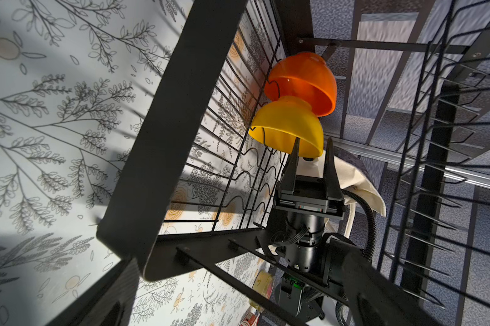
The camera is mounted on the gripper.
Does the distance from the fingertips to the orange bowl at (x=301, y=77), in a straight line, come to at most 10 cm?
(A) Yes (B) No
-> (B)
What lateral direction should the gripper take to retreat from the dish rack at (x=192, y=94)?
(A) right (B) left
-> (A)
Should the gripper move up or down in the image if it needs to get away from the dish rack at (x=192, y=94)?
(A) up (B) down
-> (B)
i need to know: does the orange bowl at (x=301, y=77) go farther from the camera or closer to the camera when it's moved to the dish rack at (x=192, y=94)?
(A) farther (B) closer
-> (B)
